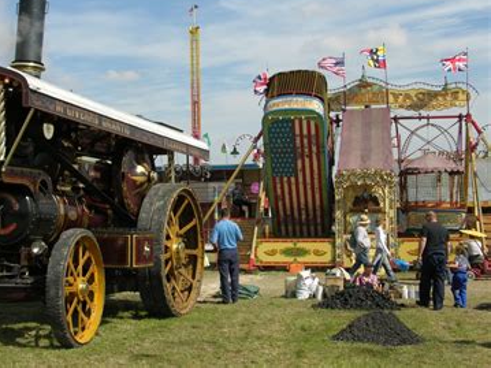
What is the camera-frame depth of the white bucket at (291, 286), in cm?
1135.9
